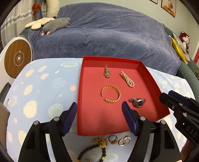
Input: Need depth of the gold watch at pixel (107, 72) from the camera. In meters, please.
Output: Its depth is about 0.268 m.
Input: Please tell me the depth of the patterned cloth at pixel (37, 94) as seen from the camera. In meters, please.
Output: Close to 0.187 m.
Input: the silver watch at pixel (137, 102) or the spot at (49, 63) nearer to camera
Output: The silver watch at pixel (137, 102), by the look of it.
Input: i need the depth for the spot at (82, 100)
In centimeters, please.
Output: Roughly 20.0 cm.
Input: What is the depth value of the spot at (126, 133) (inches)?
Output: It's about 5.9 in away.
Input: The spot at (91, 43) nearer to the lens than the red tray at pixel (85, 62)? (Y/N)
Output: N.
